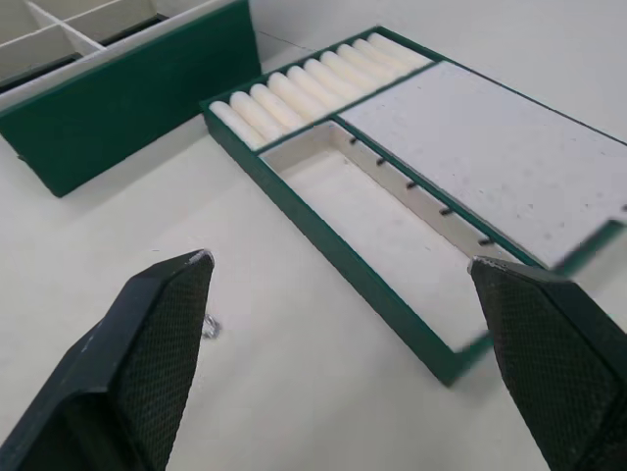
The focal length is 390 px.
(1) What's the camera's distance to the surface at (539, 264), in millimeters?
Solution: The surface at (539, 264) sits about 154 millimeters away.
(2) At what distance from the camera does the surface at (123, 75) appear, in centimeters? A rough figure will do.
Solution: The surface at (123, 75) sits about 22 centimeters away.
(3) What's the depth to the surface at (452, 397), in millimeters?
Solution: The depth is 142 millimeters.
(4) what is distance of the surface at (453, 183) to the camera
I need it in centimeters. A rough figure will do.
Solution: Looks like 18 centimeters.
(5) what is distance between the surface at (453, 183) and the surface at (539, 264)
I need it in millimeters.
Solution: The distance is about 53 millimeters.
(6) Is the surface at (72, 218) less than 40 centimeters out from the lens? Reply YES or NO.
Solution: YES.
